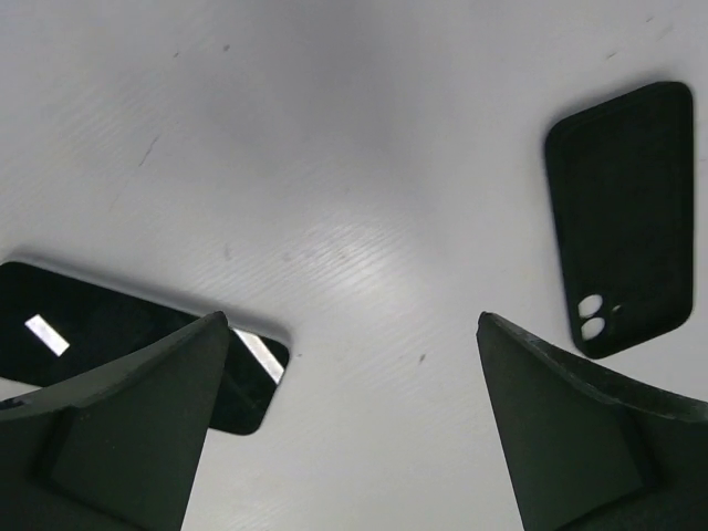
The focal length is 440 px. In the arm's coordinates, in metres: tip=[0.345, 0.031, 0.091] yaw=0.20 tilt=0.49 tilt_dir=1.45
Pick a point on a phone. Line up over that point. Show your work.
Phone: pixel (64, 325)
Where the gripper would land: (327, 241)
Offset right in the image ≈ -0.135 m
Offset up in the image ≈ -0.035 m
Image right, in the arm's axes = (cos(yaw), sin(yaw)) = (cos(0.20), sin(0.20)) = (0.980, 0.199)
Image up, in the arm's axes = (-sin(yaw), cos(yaw)) = (-0.199, 0.980)
Move = offset right × image right + offset up × image up = -0.135 × (0.980, 0.199) + (-0.035) × (-0.199, 0.980) = (-0.125, -0.061) m
Target = tip + move = (0.345, 0.031) + (-0.125, -0.061) = (0.220, -0.030) m
Distance to move = √((-0.125)² + (-0.061)²) = 0.139 m
Lined up before the move (within 0.02 m)? 0.139 ≥ 0.02, so no
